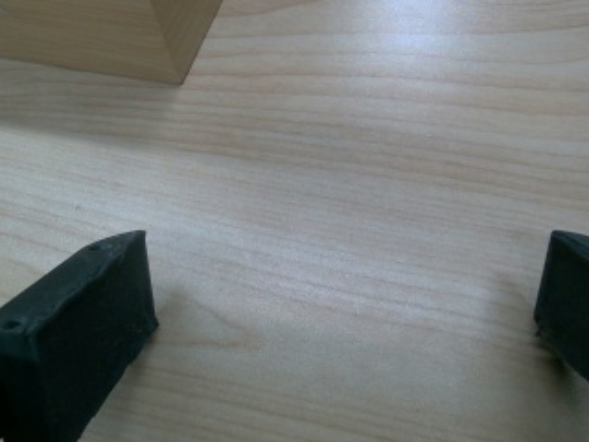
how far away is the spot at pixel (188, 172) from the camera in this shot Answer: Roughly 11.7 centimeters from the viewpoint.
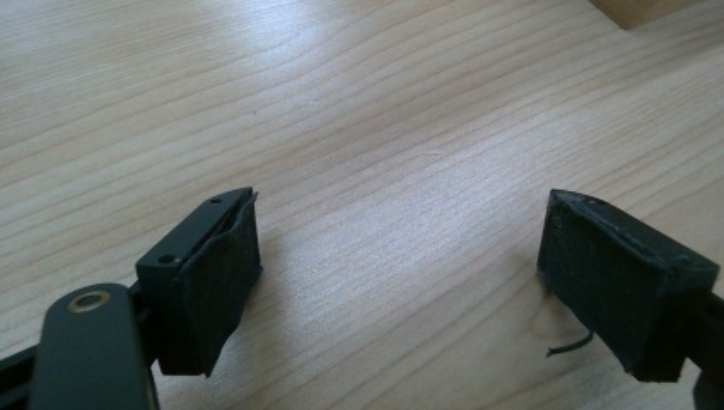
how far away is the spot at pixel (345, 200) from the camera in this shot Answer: Roughly 11.4 centimeters from the viewpoint.
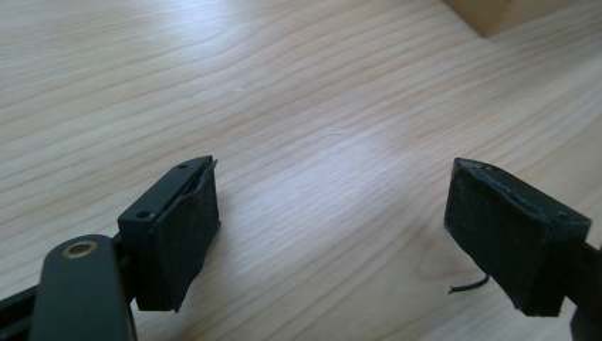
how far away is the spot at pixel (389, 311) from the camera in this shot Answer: Roughly 9.8 centimeters from the viewpoint.
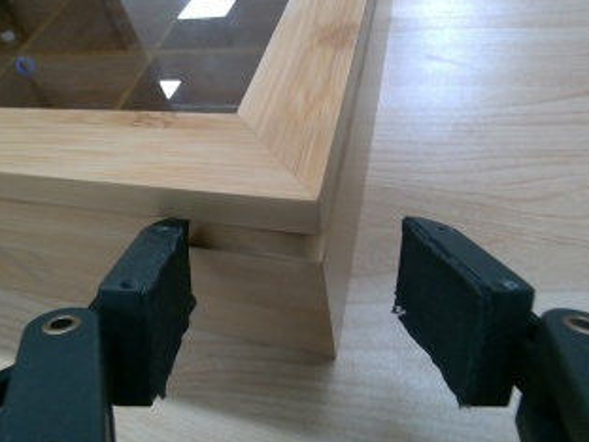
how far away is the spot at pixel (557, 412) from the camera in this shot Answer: Roughly 6.4 centimeters from the viewpoint.
